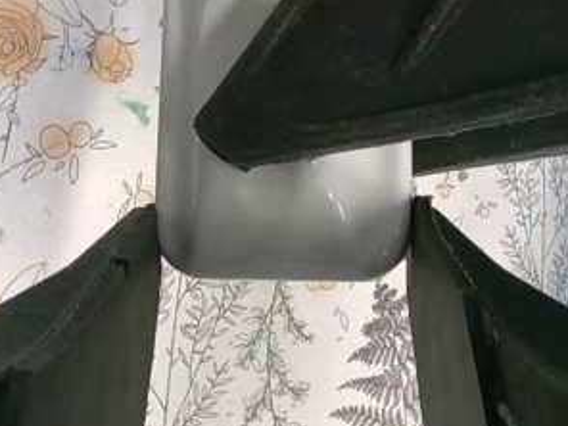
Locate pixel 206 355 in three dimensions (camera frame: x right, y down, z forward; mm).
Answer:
(-32, 59, 322)

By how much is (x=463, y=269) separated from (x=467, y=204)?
28.3 cm

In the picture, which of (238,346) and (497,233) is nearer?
(238,346)

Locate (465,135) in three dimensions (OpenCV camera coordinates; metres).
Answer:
(0.035, -0.015, 0.145)

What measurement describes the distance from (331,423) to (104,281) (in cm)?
26.8

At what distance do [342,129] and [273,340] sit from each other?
0.733 ft

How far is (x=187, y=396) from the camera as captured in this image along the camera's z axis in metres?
0.319

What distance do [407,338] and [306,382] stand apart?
0.058 meters

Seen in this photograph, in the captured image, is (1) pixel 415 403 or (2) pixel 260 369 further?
(1) pixel 415 403

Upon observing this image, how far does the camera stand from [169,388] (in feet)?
1.034

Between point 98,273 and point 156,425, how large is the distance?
0.223 metres

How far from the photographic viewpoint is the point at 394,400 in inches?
14.55

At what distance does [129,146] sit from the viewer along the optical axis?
11.75 inches

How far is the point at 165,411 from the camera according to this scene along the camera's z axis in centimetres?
31.5

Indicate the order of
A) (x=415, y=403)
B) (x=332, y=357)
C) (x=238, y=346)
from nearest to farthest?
(x=238, y=346) < (x=332, y=357) < (x=415, y=403)

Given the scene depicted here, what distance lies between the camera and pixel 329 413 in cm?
35.2

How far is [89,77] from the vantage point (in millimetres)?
289

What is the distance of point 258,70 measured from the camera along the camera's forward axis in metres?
0.128

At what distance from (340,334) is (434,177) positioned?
8.9cm

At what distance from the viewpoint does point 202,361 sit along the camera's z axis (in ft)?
1.053

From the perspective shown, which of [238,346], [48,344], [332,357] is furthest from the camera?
[332,357]

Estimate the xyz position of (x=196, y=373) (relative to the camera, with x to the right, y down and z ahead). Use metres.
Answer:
(-0.036, 0.065, 0.320)
